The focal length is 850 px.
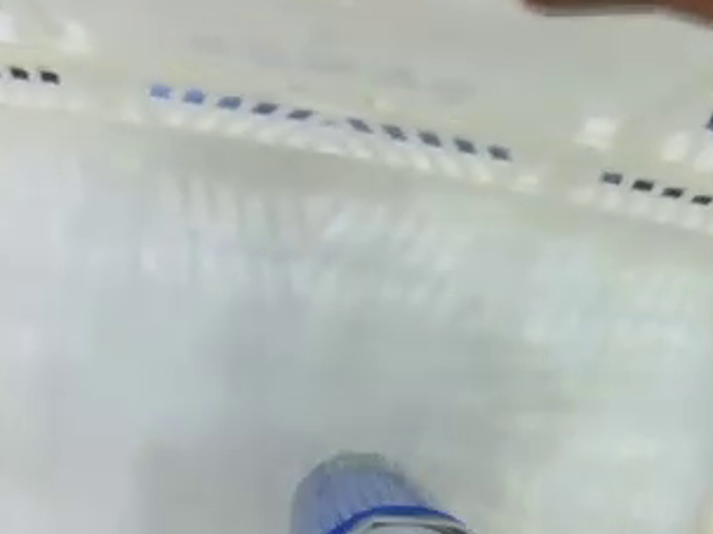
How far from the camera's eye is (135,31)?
21.2 centimetres

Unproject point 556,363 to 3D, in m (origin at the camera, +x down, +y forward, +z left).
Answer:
(0.037, 0.328, -0.079)

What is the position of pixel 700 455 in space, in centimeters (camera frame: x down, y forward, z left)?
(7.6, 32.6, -14.2)

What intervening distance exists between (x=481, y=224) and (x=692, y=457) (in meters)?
0.130

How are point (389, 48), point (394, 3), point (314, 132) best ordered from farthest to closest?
point (314, 132)
point (389, 48)
point (394, 3)

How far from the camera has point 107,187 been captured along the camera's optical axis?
0.327 meters

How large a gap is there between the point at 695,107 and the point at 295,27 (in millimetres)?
95

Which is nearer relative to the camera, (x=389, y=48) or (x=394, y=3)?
(x=394, y=3)

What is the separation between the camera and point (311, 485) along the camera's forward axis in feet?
0.982

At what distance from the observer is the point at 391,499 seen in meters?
0.220

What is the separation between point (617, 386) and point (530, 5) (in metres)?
0.211

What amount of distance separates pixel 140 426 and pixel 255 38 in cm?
17.5

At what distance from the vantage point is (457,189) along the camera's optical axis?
332mm

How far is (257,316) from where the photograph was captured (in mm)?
326

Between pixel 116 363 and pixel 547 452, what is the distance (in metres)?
0.173

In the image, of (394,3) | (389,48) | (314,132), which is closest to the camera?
(394,3)

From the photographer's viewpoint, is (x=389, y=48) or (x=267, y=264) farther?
(x=267, y=264)

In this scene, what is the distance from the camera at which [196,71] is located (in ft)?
0.798

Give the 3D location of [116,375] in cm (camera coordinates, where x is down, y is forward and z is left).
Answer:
(4.1, 32.3, 9.4)

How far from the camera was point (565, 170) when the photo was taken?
0.927 ft

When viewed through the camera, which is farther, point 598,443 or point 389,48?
point 598,443

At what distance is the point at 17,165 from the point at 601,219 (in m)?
0.236

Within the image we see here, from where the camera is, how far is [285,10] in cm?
18.4
